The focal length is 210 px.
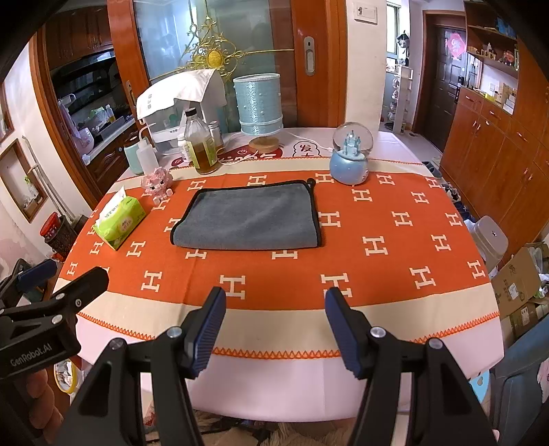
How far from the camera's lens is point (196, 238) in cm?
39.3

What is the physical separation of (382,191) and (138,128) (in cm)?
106.2

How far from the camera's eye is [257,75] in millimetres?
489

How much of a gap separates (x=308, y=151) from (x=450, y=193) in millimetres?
1724

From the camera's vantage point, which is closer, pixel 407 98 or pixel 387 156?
pixel 387 156

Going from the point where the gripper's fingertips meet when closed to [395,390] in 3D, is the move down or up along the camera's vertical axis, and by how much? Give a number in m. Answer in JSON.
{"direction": "down", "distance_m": 0.016}

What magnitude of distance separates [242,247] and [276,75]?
1.586ft

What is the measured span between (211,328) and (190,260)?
0.319 metres

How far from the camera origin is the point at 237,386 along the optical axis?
9.42 inches

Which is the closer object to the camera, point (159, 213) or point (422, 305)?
point (422, 305)

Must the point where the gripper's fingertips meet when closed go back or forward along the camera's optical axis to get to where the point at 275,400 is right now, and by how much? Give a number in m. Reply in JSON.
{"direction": "forward", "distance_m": 0.095}

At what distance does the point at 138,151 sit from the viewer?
1.819 feet

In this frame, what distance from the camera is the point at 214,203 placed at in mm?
471

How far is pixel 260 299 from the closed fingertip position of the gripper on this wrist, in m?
0.210

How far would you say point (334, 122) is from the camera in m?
0.742

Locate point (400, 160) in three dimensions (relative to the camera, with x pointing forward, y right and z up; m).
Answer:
(0.569, 0.411, 0.249)

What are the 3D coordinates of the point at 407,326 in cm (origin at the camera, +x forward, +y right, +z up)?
(26.6, 21.1, -14.6)

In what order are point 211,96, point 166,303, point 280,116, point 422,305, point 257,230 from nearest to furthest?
point 422,305
point 166,303
point 257,230
point 280,116
point 211,96

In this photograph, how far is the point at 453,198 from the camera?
1406 millimetres

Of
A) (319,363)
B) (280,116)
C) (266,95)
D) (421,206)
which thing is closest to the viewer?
(319,363)

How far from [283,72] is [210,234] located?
2.226 ft

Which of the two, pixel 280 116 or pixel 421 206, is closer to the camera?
pixel 421 206

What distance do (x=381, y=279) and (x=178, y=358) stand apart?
343 mm

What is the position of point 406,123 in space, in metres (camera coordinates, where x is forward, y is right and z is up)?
(2.419, 2.019, 1.725)

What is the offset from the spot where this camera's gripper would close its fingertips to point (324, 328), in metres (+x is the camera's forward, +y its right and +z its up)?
(0.158, 0.073, -0.102)

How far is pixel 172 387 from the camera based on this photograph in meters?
0.053

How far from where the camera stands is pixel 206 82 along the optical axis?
0.521 meters
